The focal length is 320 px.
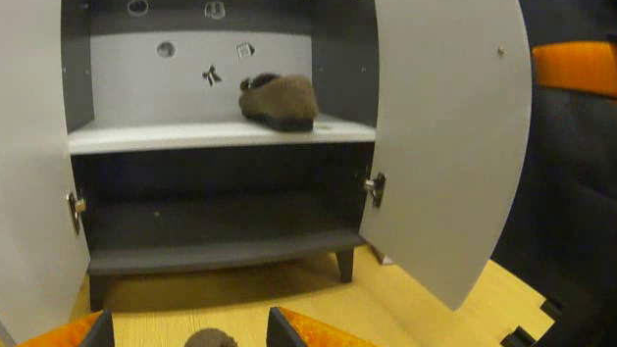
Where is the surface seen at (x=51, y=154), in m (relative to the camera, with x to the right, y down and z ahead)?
(-0.273, -0.026, 0.254)

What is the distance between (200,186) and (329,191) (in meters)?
0.27

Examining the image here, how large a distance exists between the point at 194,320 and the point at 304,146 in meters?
0.48

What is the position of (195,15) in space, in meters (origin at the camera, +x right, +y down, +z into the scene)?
(-0.213, -0.394, 0.569)

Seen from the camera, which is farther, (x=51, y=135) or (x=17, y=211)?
(x=51, y=135)

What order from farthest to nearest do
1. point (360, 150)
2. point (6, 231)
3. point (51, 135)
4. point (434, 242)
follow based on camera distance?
point (360, 150)
point (434, 242)
point (51, 135)
point (6, 231)

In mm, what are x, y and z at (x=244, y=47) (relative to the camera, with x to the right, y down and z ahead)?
(-123, -319, 638)

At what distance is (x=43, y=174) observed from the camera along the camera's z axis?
0.761 feet

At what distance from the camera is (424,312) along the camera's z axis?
54.5 centimetres

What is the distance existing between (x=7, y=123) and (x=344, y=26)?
1.928 feet

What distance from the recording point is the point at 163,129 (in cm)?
41.7

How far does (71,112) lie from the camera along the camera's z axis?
13.93 inches

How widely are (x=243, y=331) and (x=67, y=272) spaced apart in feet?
0.91

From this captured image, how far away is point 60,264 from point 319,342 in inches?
12.39

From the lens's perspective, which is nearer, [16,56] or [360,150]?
[16,56]

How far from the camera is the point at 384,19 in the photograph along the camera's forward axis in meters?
0.45

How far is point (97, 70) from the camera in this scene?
0.50 m

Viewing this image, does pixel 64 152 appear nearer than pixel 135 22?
Yes

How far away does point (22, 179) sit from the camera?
0.603 ft

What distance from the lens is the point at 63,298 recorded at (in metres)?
0.25

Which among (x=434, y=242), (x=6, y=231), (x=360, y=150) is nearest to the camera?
(x=6, y=231)

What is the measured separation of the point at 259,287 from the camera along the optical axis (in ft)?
1.72

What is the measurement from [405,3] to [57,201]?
0.56 m
